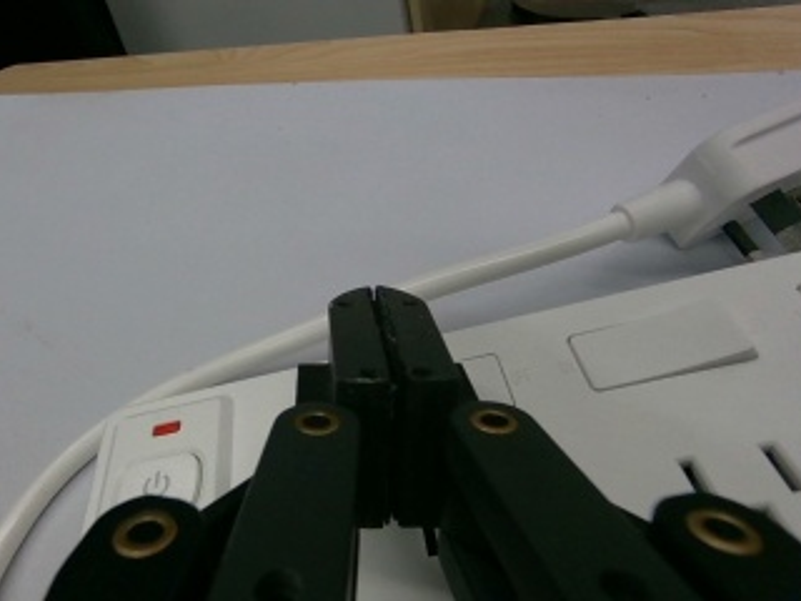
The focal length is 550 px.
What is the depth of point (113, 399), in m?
0.17
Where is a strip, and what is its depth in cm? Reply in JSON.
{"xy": [662, 341], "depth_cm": 10.4}
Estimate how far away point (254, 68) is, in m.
0.36
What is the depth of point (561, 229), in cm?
16.6
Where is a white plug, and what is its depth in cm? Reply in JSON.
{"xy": [749, 154], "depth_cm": 12.1}
